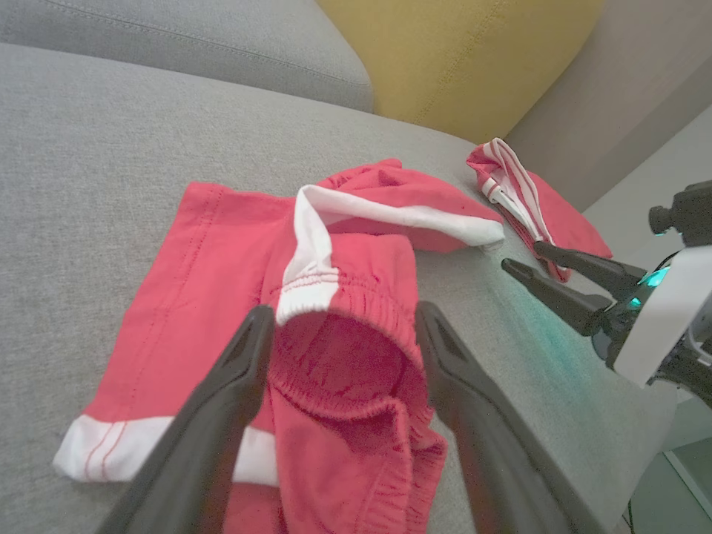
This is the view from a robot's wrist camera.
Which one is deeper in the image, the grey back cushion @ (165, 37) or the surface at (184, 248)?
The grey back cushion @ (165, 37) is further.
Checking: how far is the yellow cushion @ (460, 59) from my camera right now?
It's about 624 mm away.
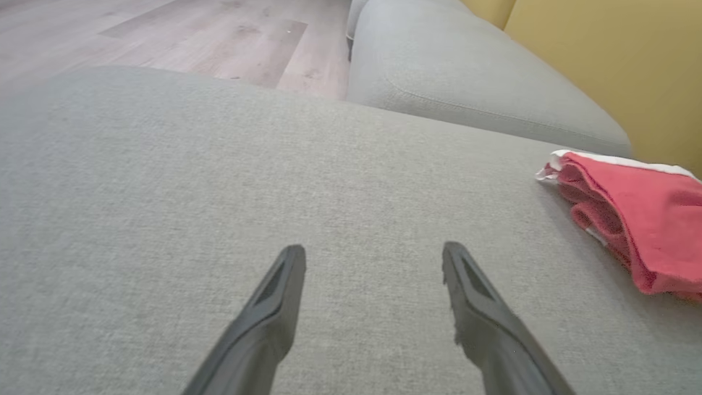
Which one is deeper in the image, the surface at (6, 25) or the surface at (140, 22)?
The surface at (140, 22) is further.
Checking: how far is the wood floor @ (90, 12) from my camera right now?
It's about 1662 mm away.
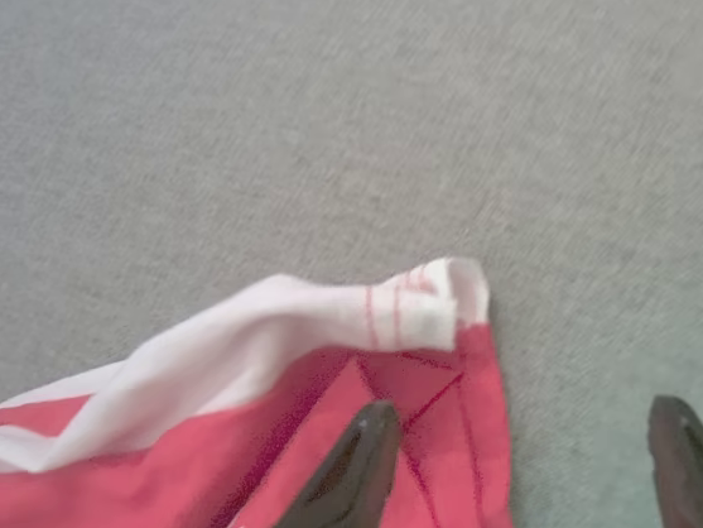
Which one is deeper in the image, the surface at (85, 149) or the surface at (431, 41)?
The surface at (85, 149) is further.
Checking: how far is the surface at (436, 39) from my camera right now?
It's about 216 mm away.
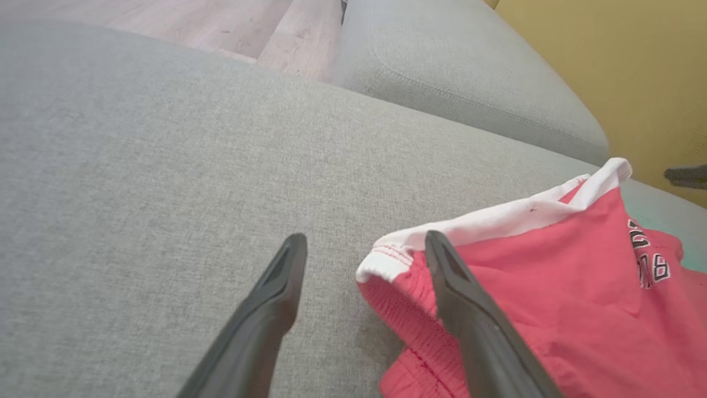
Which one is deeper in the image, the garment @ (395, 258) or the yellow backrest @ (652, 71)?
The yellow backrest is further.
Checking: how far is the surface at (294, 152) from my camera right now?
It's about 219 mm away.
